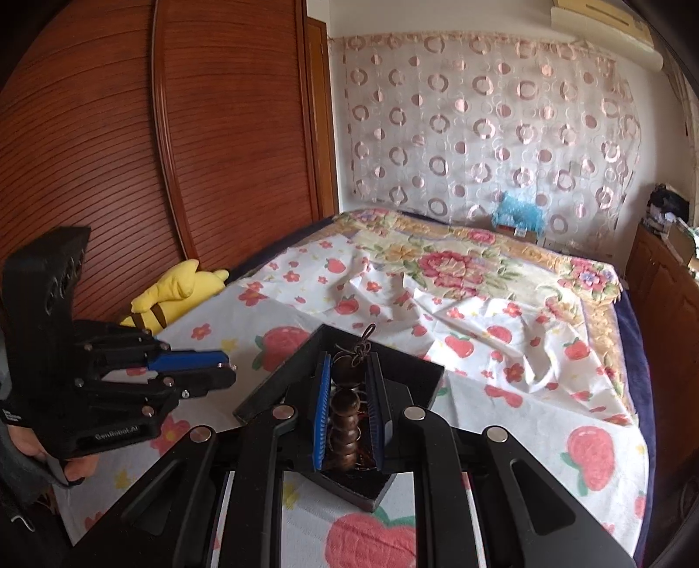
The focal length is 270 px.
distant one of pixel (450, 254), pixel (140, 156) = pixel (450, 254)
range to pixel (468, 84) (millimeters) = 1257
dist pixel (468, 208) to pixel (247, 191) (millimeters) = 1540
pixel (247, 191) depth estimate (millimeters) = 962
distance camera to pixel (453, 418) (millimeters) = 225
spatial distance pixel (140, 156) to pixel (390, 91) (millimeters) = 1758
